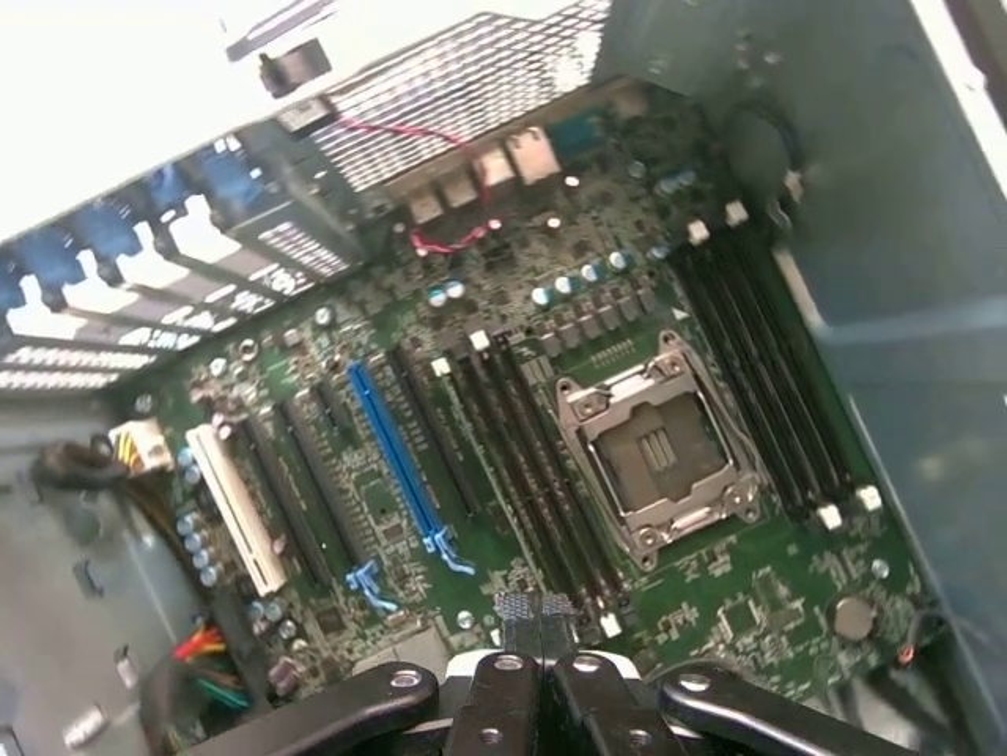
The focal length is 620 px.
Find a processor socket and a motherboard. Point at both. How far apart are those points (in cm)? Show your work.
Processor socket: at (655, 440), depth ≈ 30.5 cm
Motherboard: at (582, 405), depth ≈ 30.1 cm
Gap across the image ≈ 4.0 cm
Depth gap = 30.5 − 30.1 = 0.4 cm
Total distance = √(gap across the image² + depth gap²) = √(4.0² + 0.4²) = 4.0 cm
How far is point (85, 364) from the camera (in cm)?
26.1
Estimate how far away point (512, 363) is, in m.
0.301
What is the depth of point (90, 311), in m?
0.213
